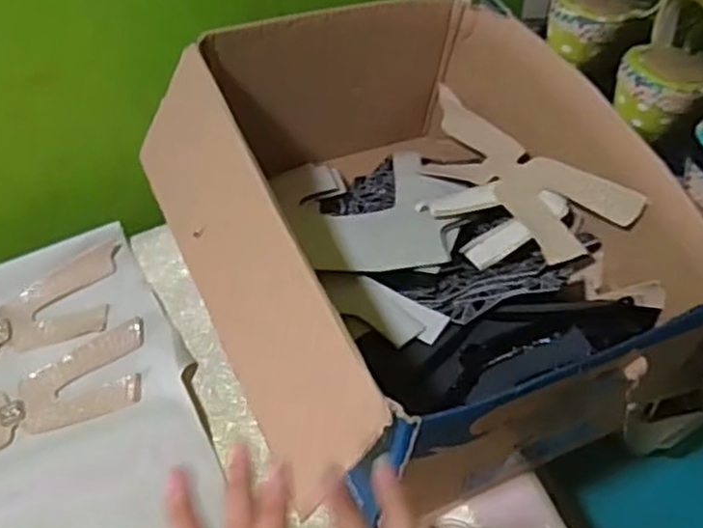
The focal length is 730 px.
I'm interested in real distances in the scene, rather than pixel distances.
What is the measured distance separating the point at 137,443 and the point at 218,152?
24.2cm

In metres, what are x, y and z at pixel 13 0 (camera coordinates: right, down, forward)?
(-0.253, -0.197, 0.533)

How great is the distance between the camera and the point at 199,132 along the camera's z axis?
1.774 feet

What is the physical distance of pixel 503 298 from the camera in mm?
555

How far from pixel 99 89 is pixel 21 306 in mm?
209

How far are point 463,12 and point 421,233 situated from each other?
201 mm

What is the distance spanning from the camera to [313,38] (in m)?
0.606

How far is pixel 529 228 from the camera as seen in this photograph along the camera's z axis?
588mm

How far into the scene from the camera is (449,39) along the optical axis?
662 mm

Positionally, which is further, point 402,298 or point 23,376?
point 23,376

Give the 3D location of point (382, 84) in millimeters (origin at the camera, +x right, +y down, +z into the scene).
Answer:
(29, -170, 685)

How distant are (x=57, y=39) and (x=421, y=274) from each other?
0.347m

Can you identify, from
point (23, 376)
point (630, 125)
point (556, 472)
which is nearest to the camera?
point (630, 125)

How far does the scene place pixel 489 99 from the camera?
678 millimetres

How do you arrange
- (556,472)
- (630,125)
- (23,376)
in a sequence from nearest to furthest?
(630,125)
(23,376)
(556,472)

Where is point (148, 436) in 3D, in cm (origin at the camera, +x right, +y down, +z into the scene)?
(-16.2, 13.7, 57.8)

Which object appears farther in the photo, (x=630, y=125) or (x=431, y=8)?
(x=431, y=8)

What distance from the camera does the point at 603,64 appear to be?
581 mm

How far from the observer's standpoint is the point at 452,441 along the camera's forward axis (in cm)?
42.6

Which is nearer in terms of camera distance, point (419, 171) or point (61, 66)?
point (61, 66)

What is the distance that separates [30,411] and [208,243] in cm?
22.3

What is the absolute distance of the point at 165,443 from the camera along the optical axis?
0.572 metres

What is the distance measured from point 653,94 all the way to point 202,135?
326mm
